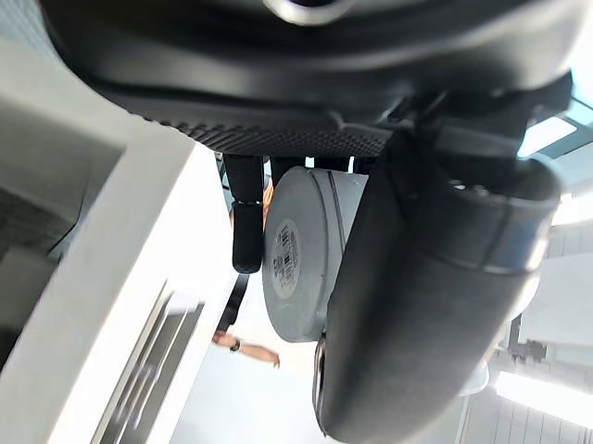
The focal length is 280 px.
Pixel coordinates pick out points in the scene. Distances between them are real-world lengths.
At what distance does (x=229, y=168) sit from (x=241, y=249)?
38mm

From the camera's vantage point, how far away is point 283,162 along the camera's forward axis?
0.130 meters

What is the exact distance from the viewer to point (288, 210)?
10.7 cm

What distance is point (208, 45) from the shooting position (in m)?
0.040

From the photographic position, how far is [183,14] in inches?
1.52

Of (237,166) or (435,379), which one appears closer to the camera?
(435,379)

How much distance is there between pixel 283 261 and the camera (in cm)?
10.9

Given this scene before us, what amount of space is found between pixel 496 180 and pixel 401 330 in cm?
3.0

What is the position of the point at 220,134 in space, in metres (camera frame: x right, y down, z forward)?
(-0.024, -0.027, 0.075)

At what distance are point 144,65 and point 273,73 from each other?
0.020 meters

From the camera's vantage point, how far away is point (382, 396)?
63mm

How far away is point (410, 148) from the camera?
48 mm

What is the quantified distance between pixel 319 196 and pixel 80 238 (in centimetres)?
23.4

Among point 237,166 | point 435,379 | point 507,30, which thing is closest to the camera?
point 507,30

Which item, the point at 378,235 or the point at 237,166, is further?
the point at 237,166

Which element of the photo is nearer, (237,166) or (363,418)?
(363,418)

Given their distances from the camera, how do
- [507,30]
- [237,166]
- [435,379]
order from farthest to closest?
[237,166]
[435,379]
[507,30]

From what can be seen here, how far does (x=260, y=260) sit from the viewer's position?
13.6 cm

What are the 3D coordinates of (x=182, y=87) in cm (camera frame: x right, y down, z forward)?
(-2.2, -2.5, 4.7)

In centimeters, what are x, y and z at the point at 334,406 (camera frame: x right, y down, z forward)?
(0.6, 4.4, 7.1)

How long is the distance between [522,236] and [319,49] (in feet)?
0.136

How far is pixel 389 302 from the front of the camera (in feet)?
0.168

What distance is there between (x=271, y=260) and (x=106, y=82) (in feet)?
0.289
